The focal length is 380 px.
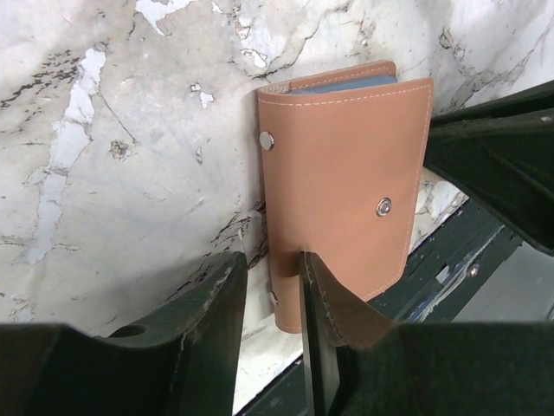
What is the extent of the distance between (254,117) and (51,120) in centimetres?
6.2

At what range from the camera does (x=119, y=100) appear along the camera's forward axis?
10.5 cm

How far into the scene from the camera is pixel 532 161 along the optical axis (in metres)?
0.153

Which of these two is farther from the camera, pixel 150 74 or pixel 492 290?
pixel 492 290

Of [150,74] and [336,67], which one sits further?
[336,67]

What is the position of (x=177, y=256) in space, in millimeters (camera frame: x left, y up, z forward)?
(35, -17, 134)

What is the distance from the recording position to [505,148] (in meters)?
0.158

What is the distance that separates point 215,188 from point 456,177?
4.63 inches

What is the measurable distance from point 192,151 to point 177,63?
2.7 cm

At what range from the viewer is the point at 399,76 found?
0.173 metres

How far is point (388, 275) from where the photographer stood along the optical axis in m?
0.188

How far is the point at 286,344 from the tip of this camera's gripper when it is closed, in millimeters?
68

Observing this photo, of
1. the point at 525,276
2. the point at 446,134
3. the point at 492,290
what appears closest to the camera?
the point at 446,134

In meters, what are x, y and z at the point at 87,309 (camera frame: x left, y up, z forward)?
(0.060, -0.032, 0.120)

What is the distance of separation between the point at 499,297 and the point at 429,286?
0.190 meters

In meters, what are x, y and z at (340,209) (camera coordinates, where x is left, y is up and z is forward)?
(-0.026, -0.001, 0.149)

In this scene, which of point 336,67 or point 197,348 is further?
point 336,67

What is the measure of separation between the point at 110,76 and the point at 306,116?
2.30 inches

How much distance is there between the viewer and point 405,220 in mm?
177

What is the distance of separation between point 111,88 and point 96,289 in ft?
0.203

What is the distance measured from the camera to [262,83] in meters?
0.130

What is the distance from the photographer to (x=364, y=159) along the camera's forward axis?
0.476 feet

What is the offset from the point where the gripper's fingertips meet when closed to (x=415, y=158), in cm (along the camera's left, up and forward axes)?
(-6.2, 4.3, 1.3)

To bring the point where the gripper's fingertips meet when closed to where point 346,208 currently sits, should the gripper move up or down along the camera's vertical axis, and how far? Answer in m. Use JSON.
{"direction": "up", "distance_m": 0.020}

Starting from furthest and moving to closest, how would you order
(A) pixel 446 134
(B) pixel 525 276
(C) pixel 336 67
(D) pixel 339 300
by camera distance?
(B) pixel 525 276, (A) pixel 446 134, (C) pixel 336 67, (D) pixel 339 300

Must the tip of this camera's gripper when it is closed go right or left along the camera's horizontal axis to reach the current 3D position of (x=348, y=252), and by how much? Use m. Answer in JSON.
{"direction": "right", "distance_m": 0.033}

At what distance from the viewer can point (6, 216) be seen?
0.321 feet
